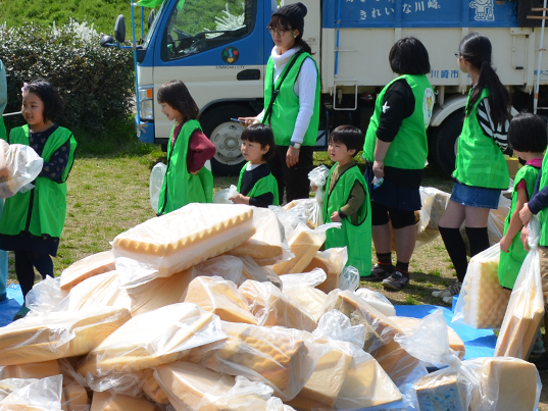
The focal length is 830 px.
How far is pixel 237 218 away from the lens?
3.71m

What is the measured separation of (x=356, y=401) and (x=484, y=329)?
2220 millimetres

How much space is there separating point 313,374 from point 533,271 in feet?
5.63

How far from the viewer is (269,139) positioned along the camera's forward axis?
5372 millimetres

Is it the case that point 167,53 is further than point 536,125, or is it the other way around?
point 167,53

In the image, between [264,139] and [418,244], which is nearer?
[264,139]

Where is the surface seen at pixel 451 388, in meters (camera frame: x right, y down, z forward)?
(0.77, 0.80, 3.83)

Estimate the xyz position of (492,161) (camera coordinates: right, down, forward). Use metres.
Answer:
(1.36, -0.28, 5.45)

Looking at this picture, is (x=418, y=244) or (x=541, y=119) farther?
(x=418, y=244)

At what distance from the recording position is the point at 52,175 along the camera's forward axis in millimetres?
4801

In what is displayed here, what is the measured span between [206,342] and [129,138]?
9.89 metres

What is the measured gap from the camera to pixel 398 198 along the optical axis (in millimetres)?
5973

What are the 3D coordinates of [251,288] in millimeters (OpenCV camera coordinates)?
(-101, 356, 3619)

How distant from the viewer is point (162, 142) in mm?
10930

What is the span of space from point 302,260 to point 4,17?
690 inches

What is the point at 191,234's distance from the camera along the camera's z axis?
3568 mm

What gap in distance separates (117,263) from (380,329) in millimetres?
1257

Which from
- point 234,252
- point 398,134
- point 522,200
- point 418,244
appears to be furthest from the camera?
point 418,244

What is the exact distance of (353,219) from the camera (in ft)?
18.5

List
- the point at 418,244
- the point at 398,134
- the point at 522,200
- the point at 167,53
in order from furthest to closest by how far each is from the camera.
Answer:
the point at 167,53
the point at 418,244
the point at 398,134
the point at 522,200

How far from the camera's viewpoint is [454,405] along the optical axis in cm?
384

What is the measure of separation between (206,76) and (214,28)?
60 centimetres

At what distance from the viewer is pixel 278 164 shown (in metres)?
6.56
